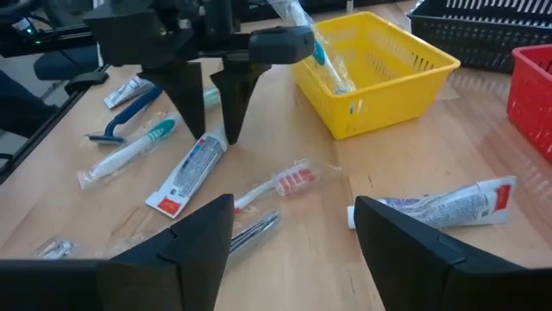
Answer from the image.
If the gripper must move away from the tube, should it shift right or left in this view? right
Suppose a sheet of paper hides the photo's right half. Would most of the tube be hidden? no
